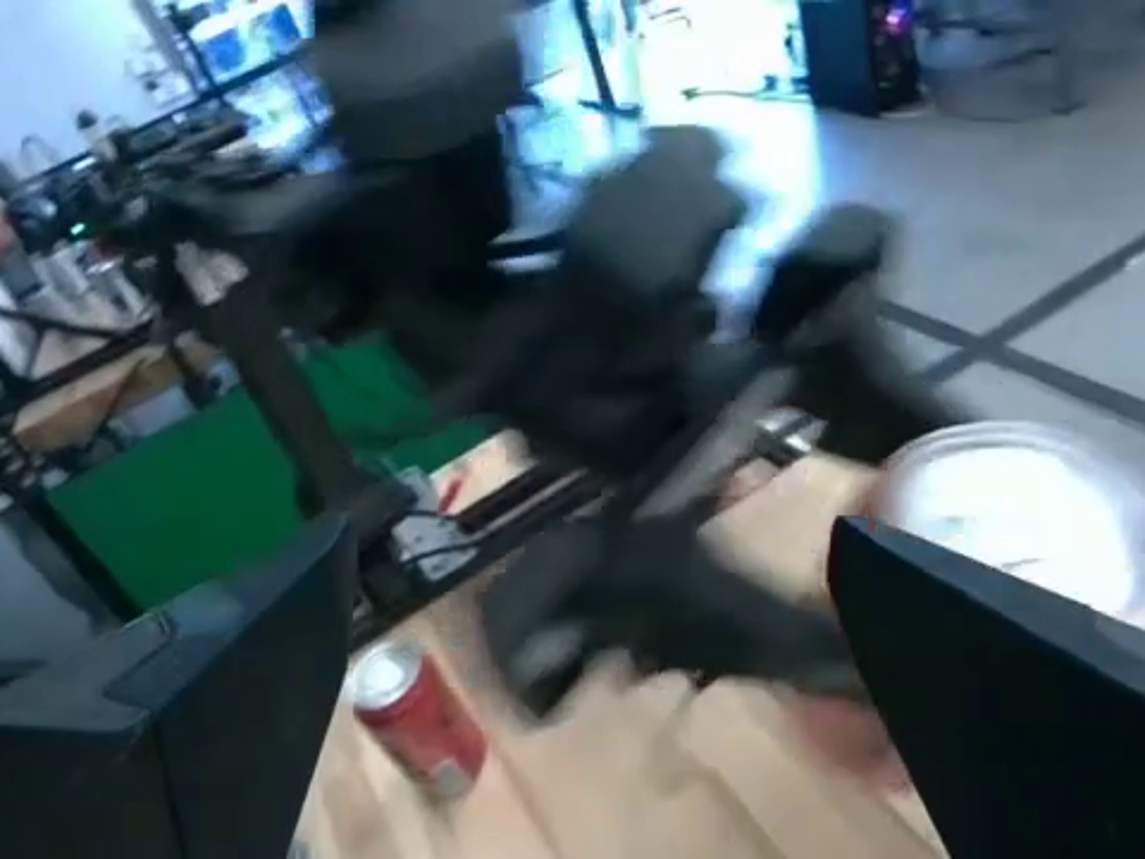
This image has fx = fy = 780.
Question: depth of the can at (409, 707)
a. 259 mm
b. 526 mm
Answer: b.

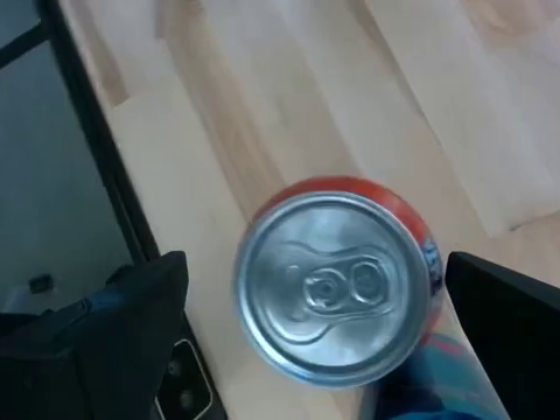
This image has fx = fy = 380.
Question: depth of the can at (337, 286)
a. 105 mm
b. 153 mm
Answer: a.

